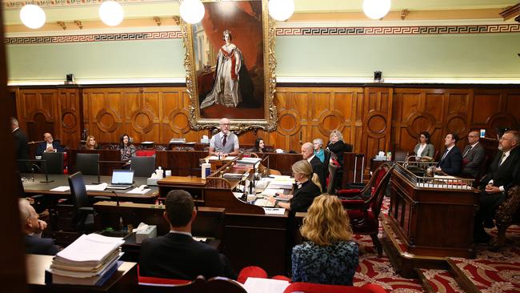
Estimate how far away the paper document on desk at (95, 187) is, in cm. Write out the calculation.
Edges: (85, 188), (107, 186)
Actual span ≈ 33.0 cm
Apparent span = √((107 − 85)² + (188 − 186)²) = 22 px
Focal length ≈ 330 px
Depth = focal length × actual span / apparent span = 330 × 33.0 / 22 = 495.0 cm
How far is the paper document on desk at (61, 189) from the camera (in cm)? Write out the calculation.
Edges: (50, 189), (70, 189)
Actual span ≈ 29.3 cm
Apparent span = 70 − 50 = 20 px
Depth = focal length × actual span / apparent span = 330 × 29.3 / 20 = 483.4 cm
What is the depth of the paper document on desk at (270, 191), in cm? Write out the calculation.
Edges: (261, 192), (283, 192)
Actual span ≈ 30.6 cm
Apparent span = 283 − 261 = 22 px
Depth = focal length × actual span / apparent span = 330 × 30.6 / 22 = 459.0 cm
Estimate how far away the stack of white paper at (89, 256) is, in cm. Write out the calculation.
Edges: (49, 265), (119, 265)
Actual span ≈ 32.5 cm
Apparent span = 119 − 49 = 70 px
Depth = focal length × actual span / apparent span = 330 × 32.5 / 70 = 153.2 cm
